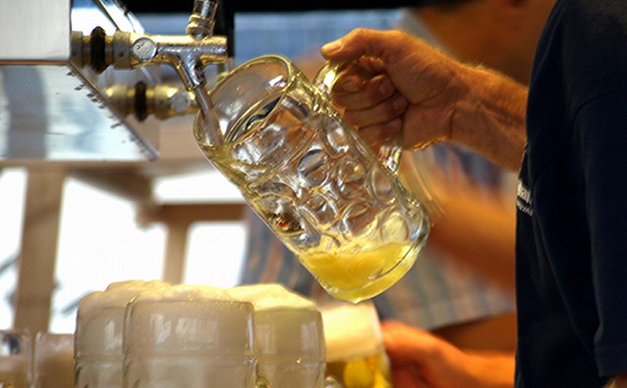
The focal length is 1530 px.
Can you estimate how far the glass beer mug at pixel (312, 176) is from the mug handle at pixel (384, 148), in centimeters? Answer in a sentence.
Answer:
The 3D distance between the mug handle at pixel (384, 148) and the glass beer mug at pixel (312, 176) comes to 14.5 cm.
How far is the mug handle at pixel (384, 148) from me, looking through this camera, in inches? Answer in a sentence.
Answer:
The estimated depth of the mug handle at pixel (384, 148) from the camera is 47.7 in.
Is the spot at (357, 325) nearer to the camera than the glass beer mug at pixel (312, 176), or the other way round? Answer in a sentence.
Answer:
The nearer to the camera, of the glass beer mug at pixel (312, 176) and the spot at (357, 325), is the glass beer mug at pixel (312, 176).
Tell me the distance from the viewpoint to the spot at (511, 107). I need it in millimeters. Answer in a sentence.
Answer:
Measured from the camera, the spot at (511, 107) is 1367 mm away.
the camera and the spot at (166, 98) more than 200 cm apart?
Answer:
no
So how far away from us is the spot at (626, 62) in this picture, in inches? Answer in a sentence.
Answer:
Measured from the camera, the spot at (626, 62) is 35.9 in away.
